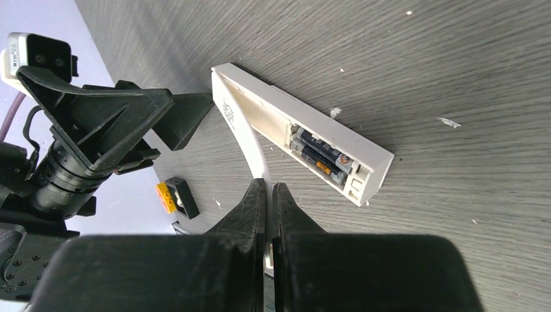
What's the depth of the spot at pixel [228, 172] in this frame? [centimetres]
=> 33 centimetres
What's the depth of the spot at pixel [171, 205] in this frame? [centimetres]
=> 55 centimetres
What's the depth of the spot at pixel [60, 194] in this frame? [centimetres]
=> 27 centimetres
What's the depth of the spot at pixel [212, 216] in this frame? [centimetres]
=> 45 centimetres
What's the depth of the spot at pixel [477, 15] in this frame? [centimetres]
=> 10 centimetres
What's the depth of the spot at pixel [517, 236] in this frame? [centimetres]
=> 12 centimetres
